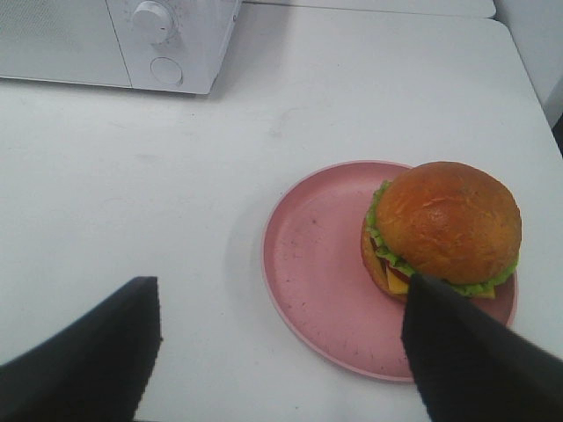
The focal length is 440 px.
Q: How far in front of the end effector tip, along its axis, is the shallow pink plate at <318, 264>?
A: Projected onto the approach axis, the distance from the fingertips to the shallow pink plate at <318, 264> comes to 9.4 in.
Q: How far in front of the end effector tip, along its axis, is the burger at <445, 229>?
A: Projected onto the approach axis, the distance from the fingertips to the burger at <445, 229> comes to 6.3 in.
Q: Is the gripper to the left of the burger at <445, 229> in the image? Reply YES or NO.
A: YES
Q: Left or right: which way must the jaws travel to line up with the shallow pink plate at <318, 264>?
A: Compared with the jaws, the shallow pink plate at <318, 264> is off to the right.
